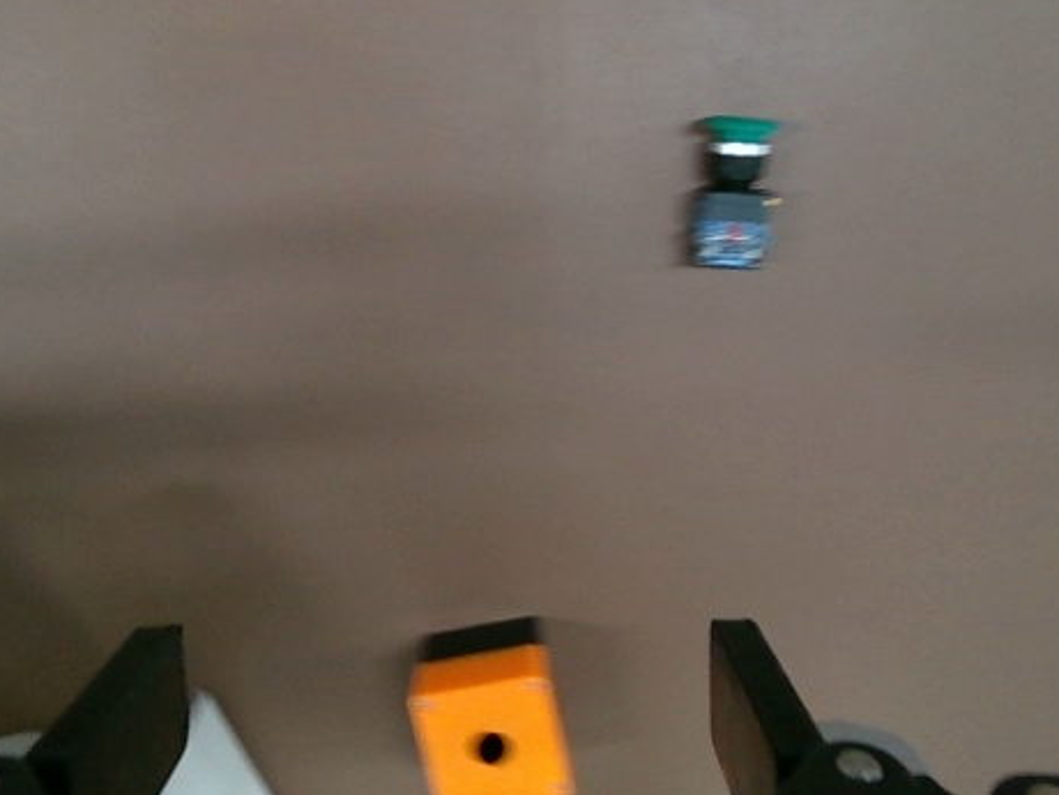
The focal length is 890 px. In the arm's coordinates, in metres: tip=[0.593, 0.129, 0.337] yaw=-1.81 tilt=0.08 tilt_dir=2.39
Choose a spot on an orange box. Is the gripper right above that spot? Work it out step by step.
Orange box: pixel (491, 743)
Spot straight below the gripper: (504, 307)
Offset right in the picture ≈ -0.009 m
Offset up in the picture ≈ -0.239 m
Picture right, in the arm's axes = (cos(yaw), sin(yaw)) = (cos(-1.81), sin(-1.81)) = (-0.237, -0.972)
Picture up, in the arm's axes = (-sin(yaw), cos(yaw)) = (0.972, -0.237)
Move = offset right × picture right + offset up × picture up = -0.009 × (-0.237, -0.972) + (-0.239) × (0.972, -0.237) = (-0.230, 0.065) m
New position = tip + move = (0.593, 0.129) + (-0.230, 0.065) = (0.363, 0.194) m
Length of the move = √((-0.230)² + 0.065²) = 0.239 m
Lined up (within 0.02 m)? 0.239 ≥ 0.02, so no
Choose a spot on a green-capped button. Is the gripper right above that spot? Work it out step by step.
Green-capped button: pixel (735, 197)
Spot straight below the gripper: (504, 307)
Offset right in the picture ≈ 0.122 m
Offset up in the picture ≈ 0.062 m
Picture right, in the arm's axes = (cos(yaw), sin(yaw)) = (cos(-1.81), sin(-1.81)) = (-0.237, -0.972)
Picture up, in the arm's axes = (-sin(yaw), cos(yaw)) = (0.972, -0.237)
Move = offset right × picture right + offset up × picture up = 0.122 × (-0.237, -0.972) + 0.062 × (0.972, -0.237) = (0.031, -0.133) m
New position = tip + move = (0.593, 0.129) + (0.031, -0.133) = (0.624, -0.004) m
Length of the move = √(0.031² + (-0.133)²) = 0.137 m
Lined up (within 0.02 m)? 0.137 ≥ 0.02, so no
